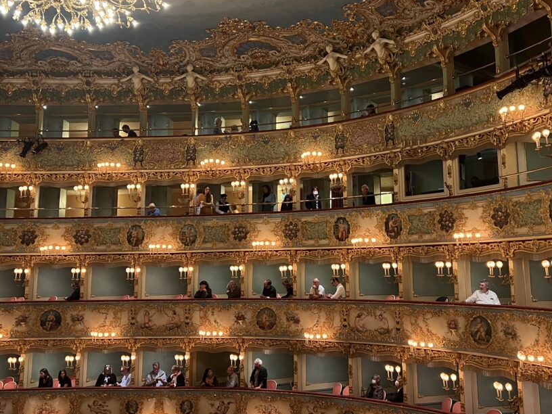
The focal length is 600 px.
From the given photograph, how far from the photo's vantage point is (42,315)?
73.3 feet

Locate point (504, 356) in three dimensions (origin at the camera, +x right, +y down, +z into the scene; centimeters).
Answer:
(557, 362, 1463)

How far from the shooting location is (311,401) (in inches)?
765

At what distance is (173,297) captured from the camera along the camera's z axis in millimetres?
23249

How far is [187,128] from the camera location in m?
25.9

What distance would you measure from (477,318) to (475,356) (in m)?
0.98

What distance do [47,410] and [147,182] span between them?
8917mm

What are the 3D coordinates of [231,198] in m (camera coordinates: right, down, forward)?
(-1.88, -0.37, 25.34)

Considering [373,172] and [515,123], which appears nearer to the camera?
[515,123]

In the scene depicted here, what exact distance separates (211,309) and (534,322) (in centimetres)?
1148

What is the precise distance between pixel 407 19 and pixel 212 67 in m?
8.29

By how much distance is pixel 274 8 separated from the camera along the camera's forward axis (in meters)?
18.5

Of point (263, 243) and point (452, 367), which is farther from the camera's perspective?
point (263, 243)

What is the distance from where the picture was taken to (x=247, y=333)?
69.4ft

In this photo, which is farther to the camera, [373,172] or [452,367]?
[373,172]

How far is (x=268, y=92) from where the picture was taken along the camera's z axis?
77.7 ft

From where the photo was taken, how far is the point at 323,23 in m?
19.6

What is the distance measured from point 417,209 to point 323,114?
8358mm

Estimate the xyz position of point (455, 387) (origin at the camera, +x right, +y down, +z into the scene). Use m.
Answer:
(5.34, 5.34, 17.98)

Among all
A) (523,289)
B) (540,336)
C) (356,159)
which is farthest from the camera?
(356,159)

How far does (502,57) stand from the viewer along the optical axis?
1683cm

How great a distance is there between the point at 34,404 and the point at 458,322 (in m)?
14.9

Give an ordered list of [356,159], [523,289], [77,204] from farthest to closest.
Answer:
[77,204]
[356,159]
[523,289]
